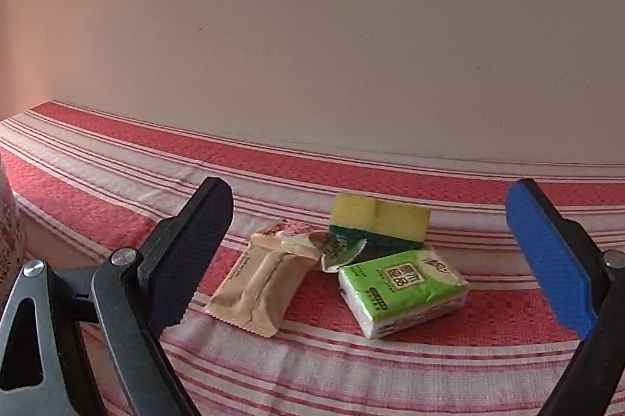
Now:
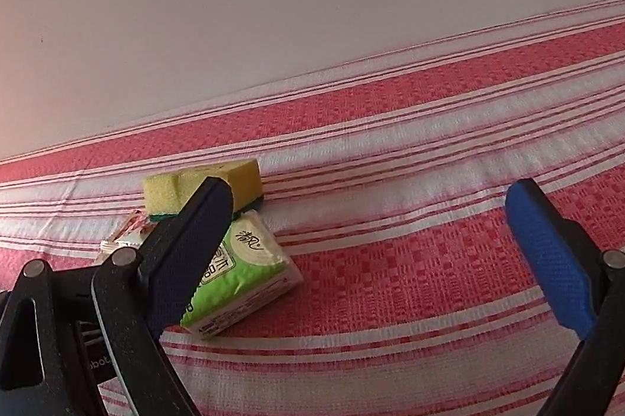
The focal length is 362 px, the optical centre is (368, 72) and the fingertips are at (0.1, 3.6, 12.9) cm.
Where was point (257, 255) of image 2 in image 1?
[445, 276]
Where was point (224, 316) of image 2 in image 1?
[403, 321]
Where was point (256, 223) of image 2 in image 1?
[442, 253]
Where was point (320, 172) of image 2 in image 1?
[465, 235]
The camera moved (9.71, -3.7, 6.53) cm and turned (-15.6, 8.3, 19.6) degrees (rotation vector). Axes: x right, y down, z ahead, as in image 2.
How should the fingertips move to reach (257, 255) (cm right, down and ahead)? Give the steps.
In image 1: (445, 276)
Lens distortion: too large to triangulate
Depth by eye ~ 14.6 cm
Right of the camera ~ -5.1 cm
Down from the camera ~ 8.5 cm
Offset = (right, down, depth) - fingertips = (-5.1, 8.5, 14.6) - (0.1, 3.6, 12.9) = (-5.2, 4.9, 1.7) cm
Between the fingers? no
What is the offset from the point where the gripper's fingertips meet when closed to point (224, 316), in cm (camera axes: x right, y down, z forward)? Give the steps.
In image 1: (403, 321)
Lens distortion: too large to triangulate
Depth by eye ~ 13.1 cm
Right of the camera ~ -6.7 cm
Down from the camera ~ 11.4 cm
Offset = (right, down, depth) - fingertips = (-6.7, 11.4, 13.1) - (0.1, 3.6, 12.9) = (-6.8, 7.8, 0.2) cm
Between the fingers? no
